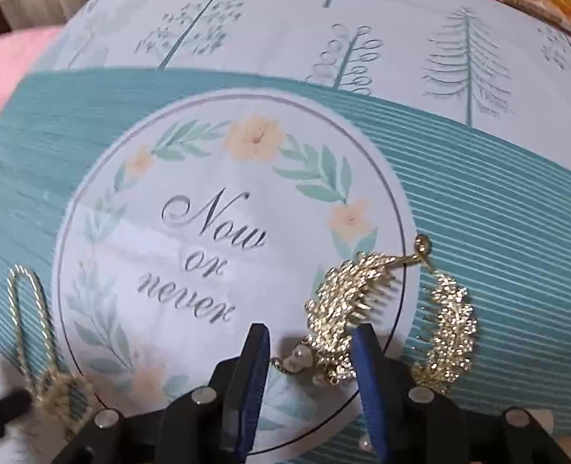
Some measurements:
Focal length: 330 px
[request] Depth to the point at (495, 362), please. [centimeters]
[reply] 12 cm
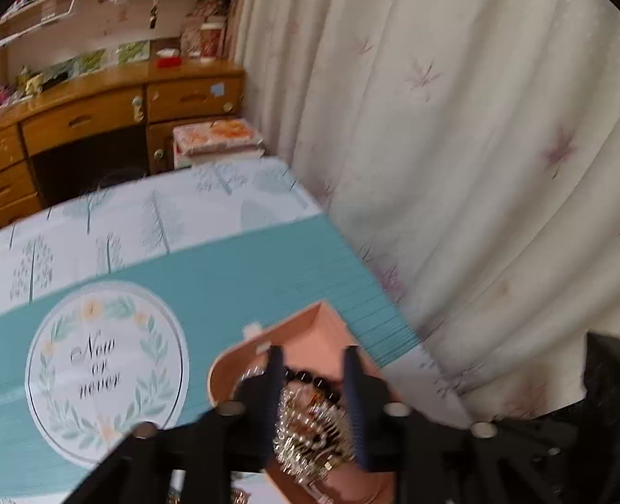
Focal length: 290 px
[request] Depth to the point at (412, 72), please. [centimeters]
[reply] 31 cm
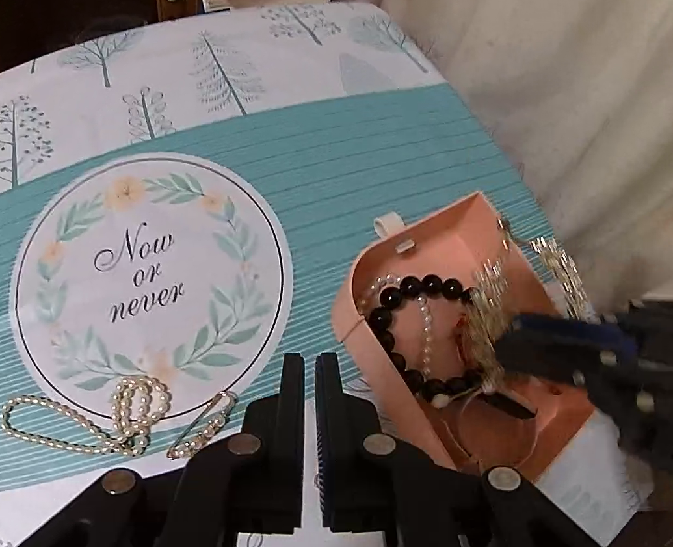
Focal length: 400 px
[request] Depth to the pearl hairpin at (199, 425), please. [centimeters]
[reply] 21 cm
